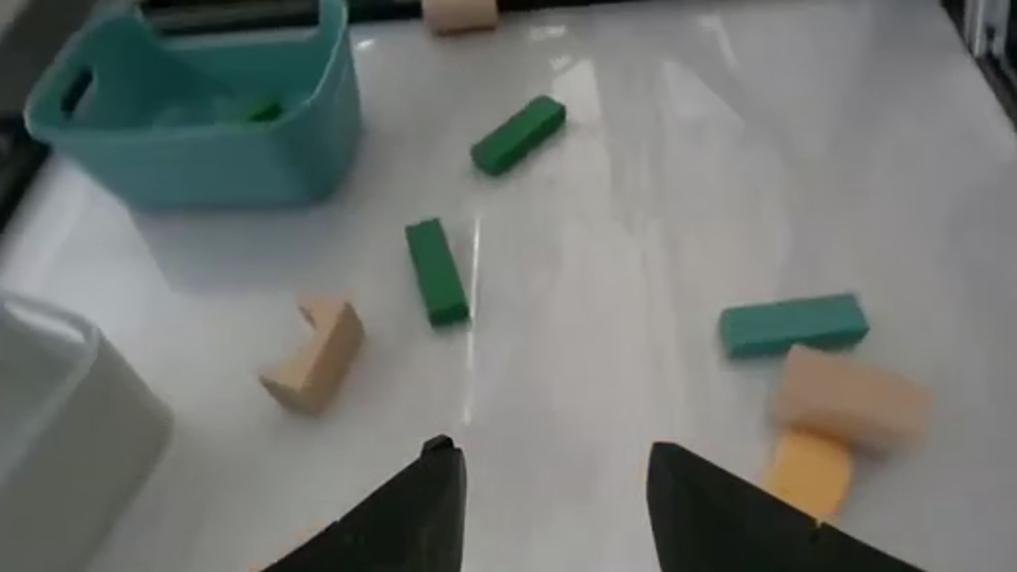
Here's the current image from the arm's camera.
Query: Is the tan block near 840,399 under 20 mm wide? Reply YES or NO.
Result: NO
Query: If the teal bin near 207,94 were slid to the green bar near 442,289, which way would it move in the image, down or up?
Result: down
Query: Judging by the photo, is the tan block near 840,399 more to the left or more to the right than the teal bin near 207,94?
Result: right
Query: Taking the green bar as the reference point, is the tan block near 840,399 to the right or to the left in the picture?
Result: right
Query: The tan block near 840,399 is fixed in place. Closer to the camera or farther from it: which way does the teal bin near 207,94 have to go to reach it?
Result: closer
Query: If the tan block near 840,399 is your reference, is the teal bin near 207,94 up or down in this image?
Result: up
